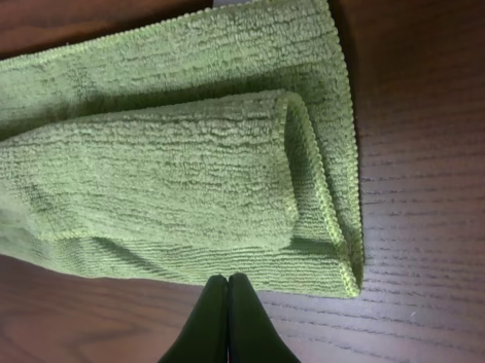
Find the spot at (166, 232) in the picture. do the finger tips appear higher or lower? The finger tips are lower in the picture.
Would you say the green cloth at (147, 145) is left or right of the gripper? From what I can see, left.
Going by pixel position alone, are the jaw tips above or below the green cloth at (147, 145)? In the frame, the jaw tips are below the green cloth at (147, 145).
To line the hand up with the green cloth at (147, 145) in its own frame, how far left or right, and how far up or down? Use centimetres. Go 3.0 cm left and 2.7 cm up.
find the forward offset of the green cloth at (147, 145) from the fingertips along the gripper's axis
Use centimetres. 5.3 cm forward.
